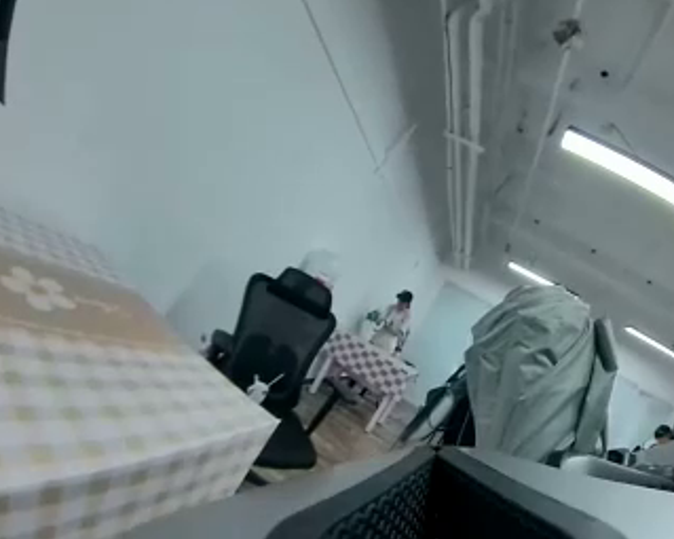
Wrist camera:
**what's the real distance the point at (455, 201) to the point at (372, 104)
Roughly is fine.**
5 feet

**what's the real distance the point at (227, 233) to the point at (525, 123)
Roughly is fine.**
8 feet

**what's the real distance the point at (438, 58) to the point at (508, 239)
Roughly is fine.**
9 feet

